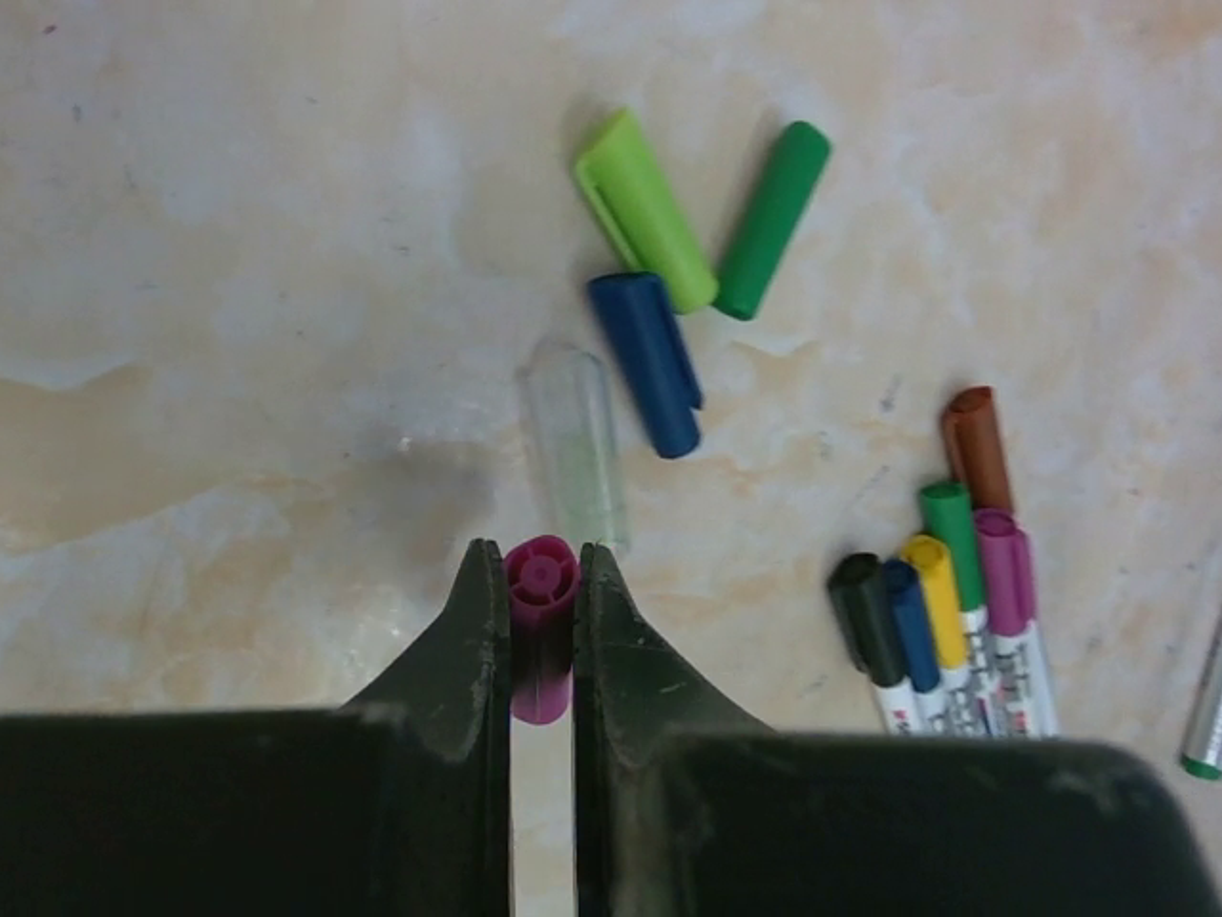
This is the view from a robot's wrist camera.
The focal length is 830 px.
the blue cap @ (627, 295) estimated length ... 4 centimetres
camera depth of the blue cap @ (627, 295) ... 16 centimetres
the magenta cap @ (1003, 543) range from camera ... 23 centimetres
